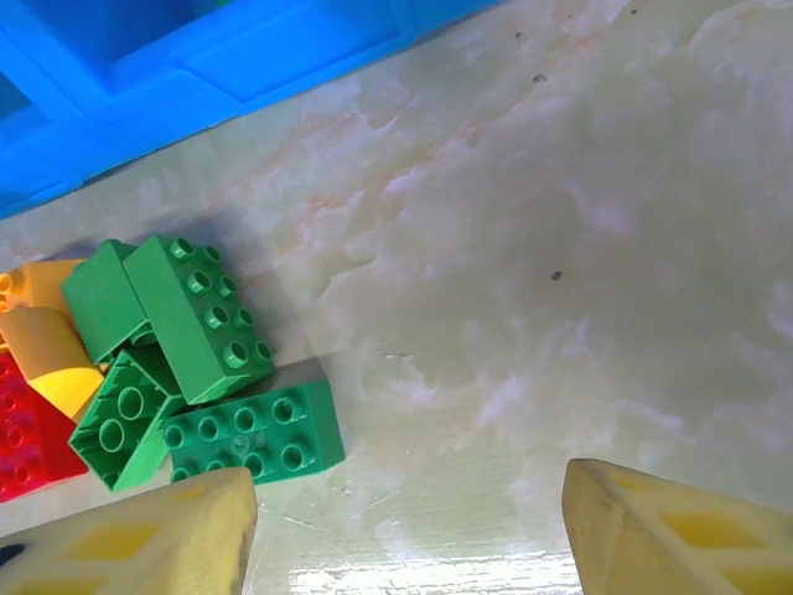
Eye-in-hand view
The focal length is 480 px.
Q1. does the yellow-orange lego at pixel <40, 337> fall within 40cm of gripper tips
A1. Yes

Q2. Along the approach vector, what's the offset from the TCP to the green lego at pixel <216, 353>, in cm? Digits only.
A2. 7.7

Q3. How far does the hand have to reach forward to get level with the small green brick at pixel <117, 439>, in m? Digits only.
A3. 0.084

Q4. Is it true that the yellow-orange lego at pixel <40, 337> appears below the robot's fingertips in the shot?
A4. No

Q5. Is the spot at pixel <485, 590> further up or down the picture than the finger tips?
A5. Down

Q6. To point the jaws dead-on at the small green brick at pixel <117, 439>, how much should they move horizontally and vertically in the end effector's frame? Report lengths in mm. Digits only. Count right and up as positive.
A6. (-118, -63)

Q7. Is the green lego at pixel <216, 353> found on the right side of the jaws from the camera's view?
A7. No

